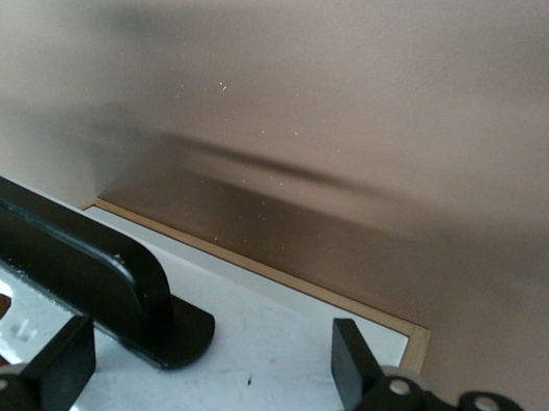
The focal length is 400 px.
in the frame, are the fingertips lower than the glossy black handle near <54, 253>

yes

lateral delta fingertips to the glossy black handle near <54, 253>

0.079 meters to the left

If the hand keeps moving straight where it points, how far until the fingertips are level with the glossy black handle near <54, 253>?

0.029 meters

